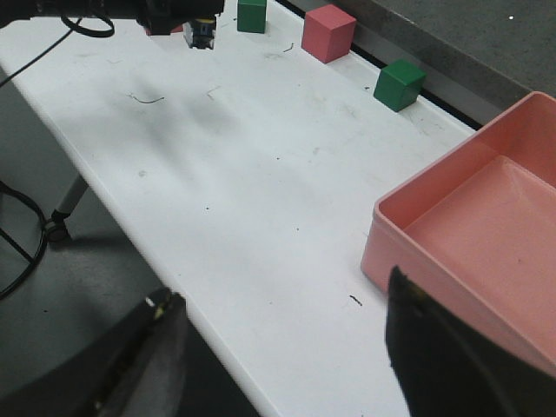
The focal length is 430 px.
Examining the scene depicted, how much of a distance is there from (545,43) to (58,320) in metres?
1.221

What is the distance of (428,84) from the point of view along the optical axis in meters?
0.662

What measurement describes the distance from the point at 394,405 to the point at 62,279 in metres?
1.091

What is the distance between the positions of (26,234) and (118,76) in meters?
0.886

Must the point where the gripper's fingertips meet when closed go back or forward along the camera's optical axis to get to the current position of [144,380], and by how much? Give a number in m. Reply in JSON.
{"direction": "back", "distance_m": 0.029}

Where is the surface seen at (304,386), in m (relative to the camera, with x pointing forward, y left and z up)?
(0.387, -0.026, -0.169)

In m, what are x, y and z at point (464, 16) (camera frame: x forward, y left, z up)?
(0.655, -0.286, 0.277)

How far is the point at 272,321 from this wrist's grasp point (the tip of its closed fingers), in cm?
31.7

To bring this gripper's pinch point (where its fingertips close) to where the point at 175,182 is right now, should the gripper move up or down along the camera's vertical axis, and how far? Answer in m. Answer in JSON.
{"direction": "up", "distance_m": 0.052}

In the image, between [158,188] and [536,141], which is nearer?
[158,188]

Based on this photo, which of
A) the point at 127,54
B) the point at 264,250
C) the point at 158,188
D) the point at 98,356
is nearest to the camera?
the point at 98,356

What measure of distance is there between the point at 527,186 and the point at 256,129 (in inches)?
14.39

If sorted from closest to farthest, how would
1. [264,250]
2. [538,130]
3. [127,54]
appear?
[264,250]
[538,130]
[127,54]

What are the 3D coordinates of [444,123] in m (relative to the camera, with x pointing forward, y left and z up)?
(0.636, -0.250, 0.110)

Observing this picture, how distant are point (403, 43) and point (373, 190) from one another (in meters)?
0.265

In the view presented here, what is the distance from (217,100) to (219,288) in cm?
30.2

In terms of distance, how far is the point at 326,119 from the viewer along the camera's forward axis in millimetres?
623

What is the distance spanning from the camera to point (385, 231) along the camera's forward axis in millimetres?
390

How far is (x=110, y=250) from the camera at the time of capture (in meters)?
1.285

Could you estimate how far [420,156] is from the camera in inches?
23.13

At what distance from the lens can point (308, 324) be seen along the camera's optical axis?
16.66 inches

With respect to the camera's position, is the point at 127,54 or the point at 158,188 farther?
the point at 127,54

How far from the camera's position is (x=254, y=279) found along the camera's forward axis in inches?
17.65

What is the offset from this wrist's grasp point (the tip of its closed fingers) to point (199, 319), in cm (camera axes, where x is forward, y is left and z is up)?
(30.1, 7.7, -8.6)

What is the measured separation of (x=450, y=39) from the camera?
60.8 cm

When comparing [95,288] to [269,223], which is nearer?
[269,223]

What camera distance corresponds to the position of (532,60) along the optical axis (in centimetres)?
59.0
